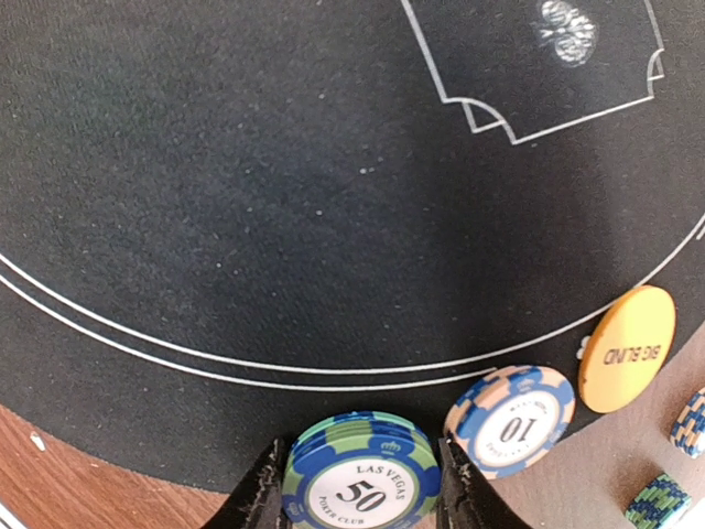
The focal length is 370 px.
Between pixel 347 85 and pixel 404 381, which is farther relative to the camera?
pixel 404 381

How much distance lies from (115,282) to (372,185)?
6.2 cm

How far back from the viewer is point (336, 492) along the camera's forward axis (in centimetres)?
7.9

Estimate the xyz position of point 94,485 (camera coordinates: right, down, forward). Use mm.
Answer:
(-91, 77, 90)

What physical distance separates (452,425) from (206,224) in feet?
0.262

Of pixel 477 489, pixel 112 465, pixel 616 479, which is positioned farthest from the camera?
pixel 616 479

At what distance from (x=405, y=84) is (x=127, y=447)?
12.0cm

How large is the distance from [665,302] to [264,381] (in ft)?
0.436

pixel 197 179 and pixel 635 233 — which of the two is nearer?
pixel 197 179

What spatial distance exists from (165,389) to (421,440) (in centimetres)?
6.5

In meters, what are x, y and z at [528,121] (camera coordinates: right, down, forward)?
(0.041, -0.034, 0.079)

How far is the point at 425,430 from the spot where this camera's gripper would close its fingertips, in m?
0.020

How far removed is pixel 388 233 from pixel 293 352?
35mm

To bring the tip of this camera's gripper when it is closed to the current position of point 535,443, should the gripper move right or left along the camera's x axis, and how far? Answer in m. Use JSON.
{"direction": "right", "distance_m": 0.052}

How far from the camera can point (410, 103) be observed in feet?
0.242

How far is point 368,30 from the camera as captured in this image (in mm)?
68

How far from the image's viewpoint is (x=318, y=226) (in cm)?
7.8

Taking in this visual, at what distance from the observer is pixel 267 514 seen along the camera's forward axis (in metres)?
0.068

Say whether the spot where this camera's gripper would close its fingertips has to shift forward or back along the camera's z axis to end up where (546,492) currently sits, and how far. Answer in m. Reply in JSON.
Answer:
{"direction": "forward", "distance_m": 0.035}

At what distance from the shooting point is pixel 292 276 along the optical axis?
80 mm

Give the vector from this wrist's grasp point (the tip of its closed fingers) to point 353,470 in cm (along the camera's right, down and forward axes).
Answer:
(-0.3, -0.6, -1.4)

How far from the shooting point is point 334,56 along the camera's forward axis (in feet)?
0.225

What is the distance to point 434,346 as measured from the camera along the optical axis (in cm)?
9.1

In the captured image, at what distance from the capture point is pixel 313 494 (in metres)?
0.078

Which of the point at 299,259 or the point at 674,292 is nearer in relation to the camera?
the point at 299,259

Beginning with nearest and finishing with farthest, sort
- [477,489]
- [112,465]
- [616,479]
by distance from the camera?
[477,489], [112,465], [616,479]

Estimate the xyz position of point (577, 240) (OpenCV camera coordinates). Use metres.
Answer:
(0.060, -0.006, 0.090)
